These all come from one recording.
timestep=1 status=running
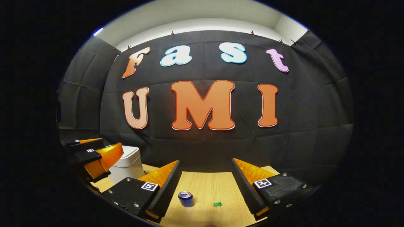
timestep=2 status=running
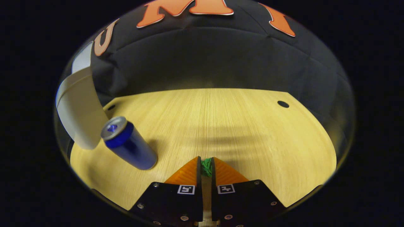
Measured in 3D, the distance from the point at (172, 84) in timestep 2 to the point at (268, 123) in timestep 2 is 40 cm.
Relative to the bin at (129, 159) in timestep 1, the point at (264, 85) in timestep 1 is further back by 28 cm.
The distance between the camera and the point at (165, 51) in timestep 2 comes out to 31 cm.
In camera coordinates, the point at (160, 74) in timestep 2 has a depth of 38 cm.
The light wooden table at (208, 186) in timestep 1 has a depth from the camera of 52 cm.
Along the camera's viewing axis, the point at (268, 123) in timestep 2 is 22 cm out.
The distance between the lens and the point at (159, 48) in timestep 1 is 67 cm.
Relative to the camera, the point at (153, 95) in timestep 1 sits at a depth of 67 cm.
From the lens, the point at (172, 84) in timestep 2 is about 42 cm away.
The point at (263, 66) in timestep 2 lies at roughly 32 cm from the camera.
